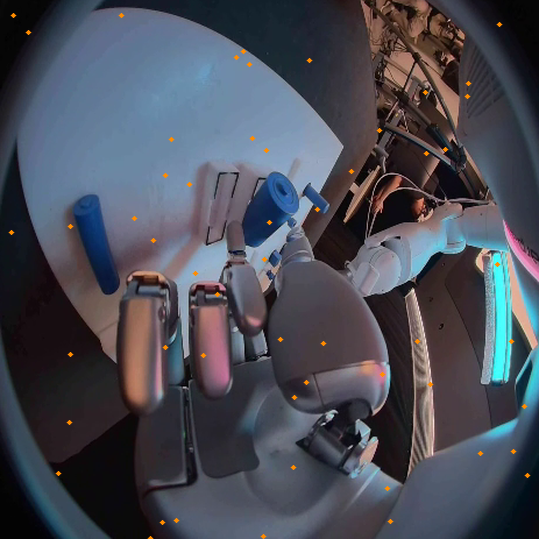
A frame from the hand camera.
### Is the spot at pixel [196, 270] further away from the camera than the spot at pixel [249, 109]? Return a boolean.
true

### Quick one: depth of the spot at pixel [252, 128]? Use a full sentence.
The spot at pixel [252, 128] has a depth from the camera of 0.103 meters.

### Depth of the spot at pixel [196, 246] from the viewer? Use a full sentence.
In this image, the depth of the spot at pixel [196, 246] is roughly 0.136 meters.

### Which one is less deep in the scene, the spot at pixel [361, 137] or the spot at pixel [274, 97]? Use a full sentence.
Weighing the spot at pixel [361, 137] against the spot at pixel [274, 97] for camera distance, the nearer is the spot at pixel [274, 97].

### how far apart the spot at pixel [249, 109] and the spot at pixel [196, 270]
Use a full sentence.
In the real scene, the spot at pixel [249, 109] and the spot at pixel [196, 270] are separated by 0.132 meters, point to point.

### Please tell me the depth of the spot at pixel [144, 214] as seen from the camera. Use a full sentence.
The distance between the lens and the spot at pixel [144, 214] is 0.079 meters.

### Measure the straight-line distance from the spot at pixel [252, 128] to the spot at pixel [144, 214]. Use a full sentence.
The Euclidean distance from the spot at pixel [252, 128] to the spot at pixel [144, 214] measures 0.093 meters.

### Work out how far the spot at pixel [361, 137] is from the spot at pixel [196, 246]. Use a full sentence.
The spot at pixel [361, 137] and the spot at pixel [196, 246] are 0.445 meters apart.

